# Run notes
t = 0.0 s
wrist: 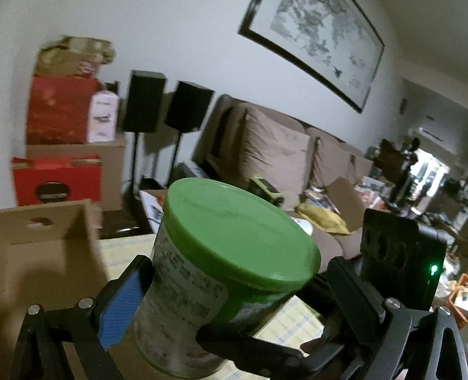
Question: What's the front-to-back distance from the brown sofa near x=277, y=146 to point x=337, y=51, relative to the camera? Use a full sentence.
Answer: The distance from the camera to point x=337, y=51 exceeds that to the brown sofa near x=277, y=146 by 22.5 cm.

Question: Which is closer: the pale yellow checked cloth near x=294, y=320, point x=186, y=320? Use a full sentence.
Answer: Between the pale yellow checked cloth near x=294, y=320 and point x=186, y=320, the one closer to the camera is point x=186, y=320.

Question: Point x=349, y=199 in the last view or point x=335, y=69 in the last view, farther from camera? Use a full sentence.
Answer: Of point x=349, y=199 in the last view and point x=335, y=69 in the last view, the one sitting further away is point x=335, y=69 in the last view.

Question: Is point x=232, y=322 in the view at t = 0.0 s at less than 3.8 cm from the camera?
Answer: no

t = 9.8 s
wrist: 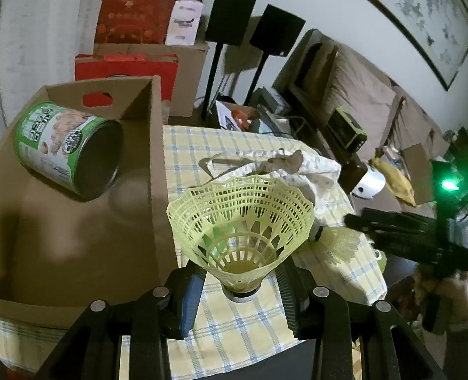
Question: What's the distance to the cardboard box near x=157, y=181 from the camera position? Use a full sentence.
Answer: The z-distance from the camera to the cardboard box near x=157, y=181 is 17.6 cm.

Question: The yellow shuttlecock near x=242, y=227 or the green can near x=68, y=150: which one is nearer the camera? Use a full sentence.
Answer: The nearer to the camera, of the yellow shuttlecock near x=242, y=227 and the green can near x=68, y=150, is the yellow shuttlecock.

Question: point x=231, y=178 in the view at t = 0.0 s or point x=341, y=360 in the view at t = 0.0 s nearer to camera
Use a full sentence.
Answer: For point x=231, y=178 in the view at t = 0.0 s versus point x=341, y=360 in the view at t = 0.0 s, closer to the camera is point x=341, y=360 in the view at t = 0.0 s.

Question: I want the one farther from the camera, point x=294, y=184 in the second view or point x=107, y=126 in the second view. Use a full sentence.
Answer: Of the pair point x=294, y=184 in the second view and point x=107, y=126 in the second view, the one farther out is point x=294, y=184 in the second view.

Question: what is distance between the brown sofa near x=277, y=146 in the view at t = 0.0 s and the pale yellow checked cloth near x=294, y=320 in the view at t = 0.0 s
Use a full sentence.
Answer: A string stretched from the brown sofa near x=277, y=146 in the view at t = 0.0 s to the pale yellow checked cloth near x=294, y=320 in the view at t = 0.0 s would measure 92.4 cm.

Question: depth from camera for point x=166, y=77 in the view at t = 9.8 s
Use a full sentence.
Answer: The depth of point x=166, y=77 in the view at t = 9.8 s is 52.5 cm.

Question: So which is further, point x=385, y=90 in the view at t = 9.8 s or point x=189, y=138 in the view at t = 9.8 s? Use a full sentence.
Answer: Out of point x=385, y=90 in the view at t = 9.8 s and point x=189, y=138 in the view at t = 9.8 s, the one further from the camera is point x=385, y=90 in the view at t = 9.8 s.

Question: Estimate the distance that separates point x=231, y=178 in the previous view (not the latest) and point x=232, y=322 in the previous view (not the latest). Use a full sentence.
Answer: Going straight from point x=231, y=178 in the previous view (not the latest) to point x=232, y=322 in the previous view (not the latest) covers 89.5 cm.

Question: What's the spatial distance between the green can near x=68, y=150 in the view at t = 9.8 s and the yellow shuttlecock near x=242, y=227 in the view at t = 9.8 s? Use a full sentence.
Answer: As the crow flies, the green can near x=68, y=150 in the view at t = 9.8 s to the yellow shuttlecock near x=242, y=227 in the view at t = 9.8 s is 19.3 cm.

